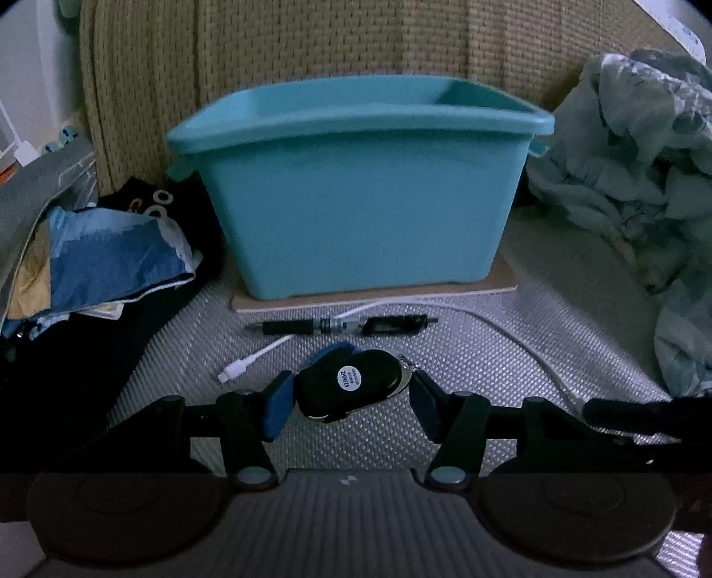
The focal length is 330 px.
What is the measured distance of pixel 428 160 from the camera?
0.19 meters

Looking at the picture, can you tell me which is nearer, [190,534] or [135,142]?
[190,534]

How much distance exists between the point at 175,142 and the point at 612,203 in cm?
39.1

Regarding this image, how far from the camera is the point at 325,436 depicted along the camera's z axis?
189 millimetres

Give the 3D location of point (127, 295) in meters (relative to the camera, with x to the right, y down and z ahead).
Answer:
(-0.192, -0.003, 0.239)

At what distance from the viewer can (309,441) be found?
188mm

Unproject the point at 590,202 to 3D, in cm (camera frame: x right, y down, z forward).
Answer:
(24.9, -10.1, 27.4)

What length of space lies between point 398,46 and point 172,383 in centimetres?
41.3

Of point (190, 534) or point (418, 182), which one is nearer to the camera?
point (190, 534)

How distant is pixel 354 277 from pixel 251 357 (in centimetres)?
10.0

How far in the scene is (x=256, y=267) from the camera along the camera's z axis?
0.24 metres

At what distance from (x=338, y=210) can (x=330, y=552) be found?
197mm

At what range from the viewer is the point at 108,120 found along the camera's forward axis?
1.046 feet

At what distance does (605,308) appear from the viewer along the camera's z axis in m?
0.24

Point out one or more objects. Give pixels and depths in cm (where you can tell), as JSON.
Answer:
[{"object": "grey woven mat", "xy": [467, 355], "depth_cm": 22.6}, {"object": "black key fob", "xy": [349, 386], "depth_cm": 12.9}, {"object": "white charging cable", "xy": [253, 360]}, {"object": "rumpled pale blue blanket", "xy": [632, 178]}, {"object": "thin tan board", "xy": [489, 289], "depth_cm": 27.2}, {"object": "black pen", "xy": [340, 327], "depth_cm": 24.4}]

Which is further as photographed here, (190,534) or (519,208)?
(519,208)

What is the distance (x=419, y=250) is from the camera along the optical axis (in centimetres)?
24.5

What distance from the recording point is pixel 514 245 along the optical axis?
321 mm
